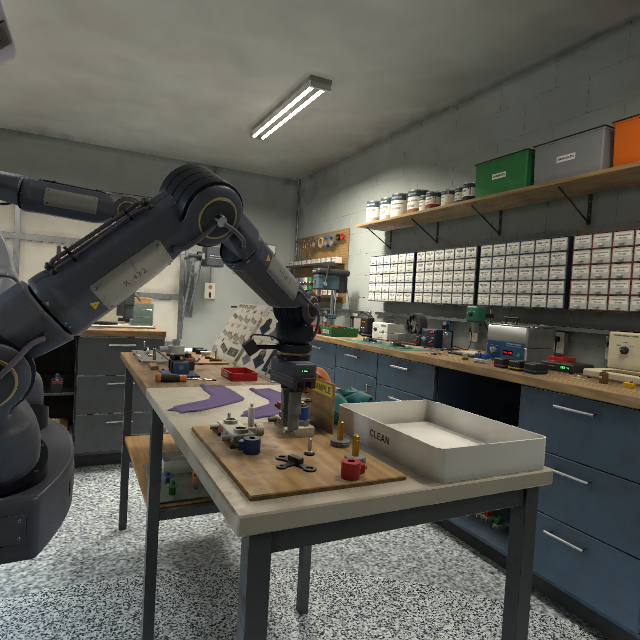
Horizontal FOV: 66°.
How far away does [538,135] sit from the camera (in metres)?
2.856

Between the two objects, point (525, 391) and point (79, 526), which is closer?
point (525, 391)

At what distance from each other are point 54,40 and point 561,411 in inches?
133.34

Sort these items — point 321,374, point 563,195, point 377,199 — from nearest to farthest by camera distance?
point 321,374, point 563,195, point 377,199

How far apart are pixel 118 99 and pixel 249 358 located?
283.5 centimetres

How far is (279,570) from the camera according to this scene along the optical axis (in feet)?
6.853

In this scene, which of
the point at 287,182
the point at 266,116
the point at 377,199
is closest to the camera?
the point at 266,116

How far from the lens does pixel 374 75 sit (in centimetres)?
312.0

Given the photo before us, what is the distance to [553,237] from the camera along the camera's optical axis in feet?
8.390

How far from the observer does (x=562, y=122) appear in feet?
8.912

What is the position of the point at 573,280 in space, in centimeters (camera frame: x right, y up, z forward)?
(127.8, 19.9, 246.3)

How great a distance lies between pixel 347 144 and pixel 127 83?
192.6 centimetres

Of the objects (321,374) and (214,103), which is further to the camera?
(214,103)

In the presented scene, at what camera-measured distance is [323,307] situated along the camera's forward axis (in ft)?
17.201

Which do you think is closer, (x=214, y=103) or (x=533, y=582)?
(x=533, y=582)

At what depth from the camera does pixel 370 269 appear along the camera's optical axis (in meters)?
4.129

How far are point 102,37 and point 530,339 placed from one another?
2.913m

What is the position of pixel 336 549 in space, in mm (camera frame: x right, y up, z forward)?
(78, -1078, 2295)

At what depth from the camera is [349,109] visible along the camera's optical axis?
368.9cm

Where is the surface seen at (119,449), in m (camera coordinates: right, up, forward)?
(-1.313, -0.848, 3.198)

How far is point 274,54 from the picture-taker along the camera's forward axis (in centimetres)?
292.6

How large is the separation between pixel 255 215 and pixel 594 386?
14.987ft

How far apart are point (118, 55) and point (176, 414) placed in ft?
9.166
